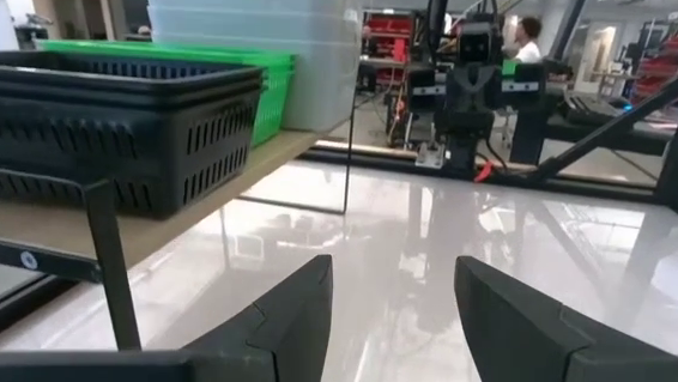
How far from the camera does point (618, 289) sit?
36.9 cm

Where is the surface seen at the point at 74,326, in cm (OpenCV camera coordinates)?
(-20.0, 10.3, 30.0)

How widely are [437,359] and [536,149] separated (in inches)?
21.07

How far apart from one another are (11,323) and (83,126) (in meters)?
0.213

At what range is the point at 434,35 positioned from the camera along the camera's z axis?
0.530 meters

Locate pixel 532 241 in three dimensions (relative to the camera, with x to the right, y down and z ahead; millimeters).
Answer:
(231, 60, 447)

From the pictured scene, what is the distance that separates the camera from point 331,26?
39.2 cm

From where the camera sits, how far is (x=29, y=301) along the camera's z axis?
0.312 m

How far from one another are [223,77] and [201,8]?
0.237m

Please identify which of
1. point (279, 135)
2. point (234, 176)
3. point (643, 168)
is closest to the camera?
point (234, 176)

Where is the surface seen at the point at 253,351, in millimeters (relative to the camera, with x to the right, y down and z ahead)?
(-13, 24, 57)

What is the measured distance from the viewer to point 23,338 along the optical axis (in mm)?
287

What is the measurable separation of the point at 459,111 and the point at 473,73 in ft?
0.177

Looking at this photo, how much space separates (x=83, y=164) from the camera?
195 millimetres

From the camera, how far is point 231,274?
1.187ft

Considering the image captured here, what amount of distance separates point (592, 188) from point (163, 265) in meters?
0.602

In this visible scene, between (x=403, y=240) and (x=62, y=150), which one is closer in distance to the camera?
(x=62, y=150)

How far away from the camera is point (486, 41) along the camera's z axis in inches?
18.90

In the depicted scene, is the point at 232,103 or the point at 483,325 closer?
the point at 483,325

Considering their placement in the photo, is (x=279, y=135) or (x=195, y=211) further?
(x=279, y=135)

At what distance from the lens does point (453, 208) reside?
512 millimetres

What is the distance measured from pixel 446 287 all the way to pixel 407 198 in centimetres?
19.2

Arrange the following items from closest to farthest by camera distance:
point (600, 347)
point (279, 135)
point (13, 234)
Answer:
point (600, 347) → point (13, 234) → point (279, 135)
